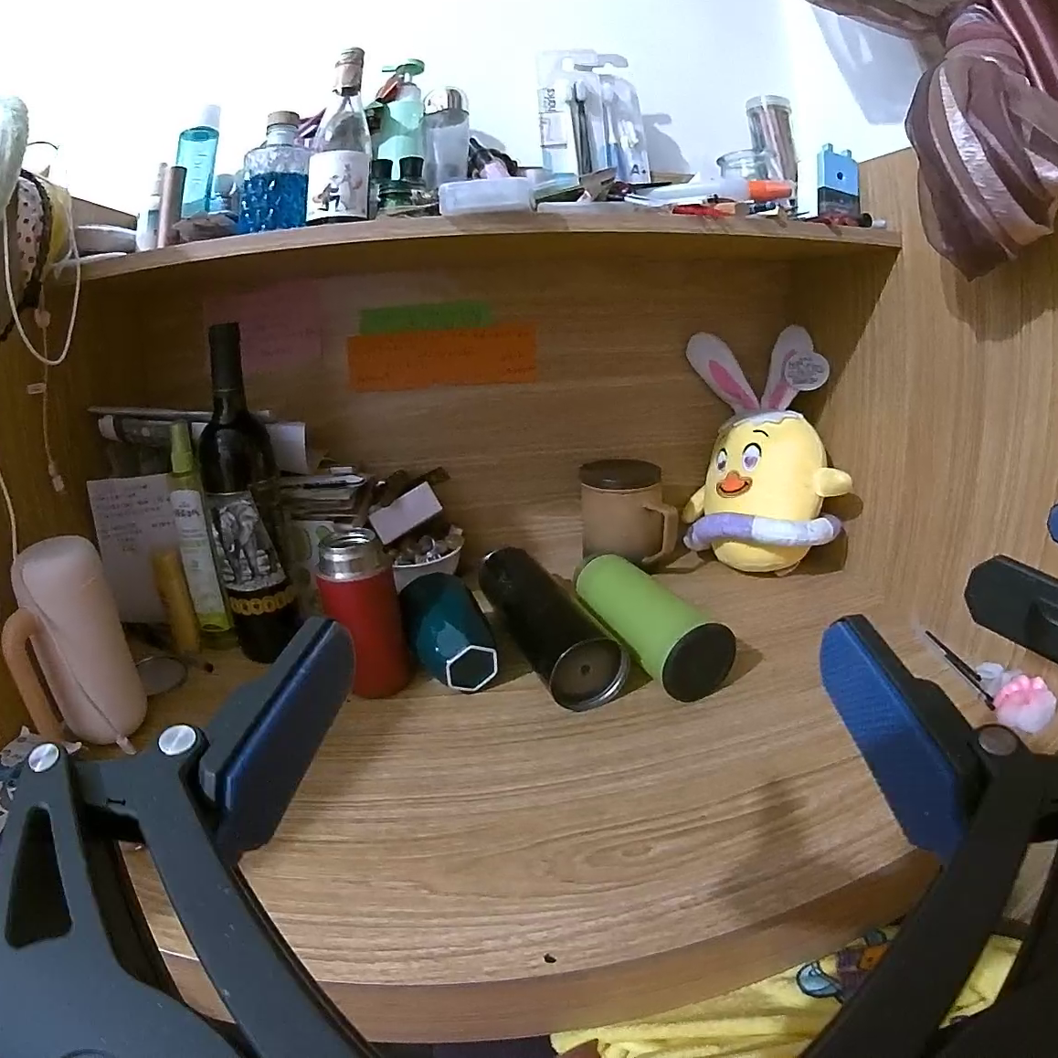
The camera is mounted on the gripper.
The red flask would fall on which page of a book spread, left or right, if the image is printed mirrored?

Right.

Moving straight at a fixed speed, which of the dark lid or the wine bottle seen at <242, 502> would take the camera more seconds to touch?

The dark lid.

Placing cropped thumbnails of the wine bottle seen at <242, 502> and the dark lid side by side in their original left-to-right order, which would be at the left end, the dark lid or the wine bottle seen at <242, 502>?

The wine bottle.

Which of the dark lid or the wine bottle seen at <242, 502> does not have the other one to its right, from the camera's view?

The dark lid.

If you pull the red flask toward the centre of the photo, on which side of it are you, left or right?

Right.

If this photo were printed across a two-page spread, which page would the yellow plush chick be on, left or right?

Right.

